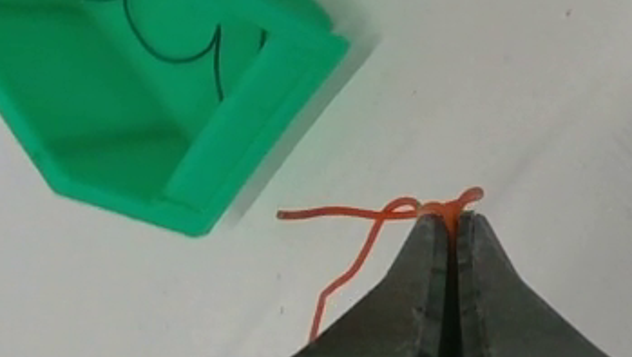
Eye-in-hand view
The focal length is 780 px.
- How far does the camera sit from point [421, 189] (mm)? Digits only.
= 338
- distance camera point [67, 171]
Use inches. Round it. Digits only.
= 14
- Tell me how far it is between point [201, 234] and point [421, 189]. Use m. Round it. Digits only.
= 0.11
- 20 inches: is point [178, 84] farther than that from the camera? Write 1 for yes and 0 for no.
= 0
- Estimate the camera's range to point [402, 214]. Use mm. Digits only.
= 345
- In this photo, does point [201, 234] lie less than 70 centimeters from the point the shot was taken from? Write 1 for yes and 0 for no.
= 1
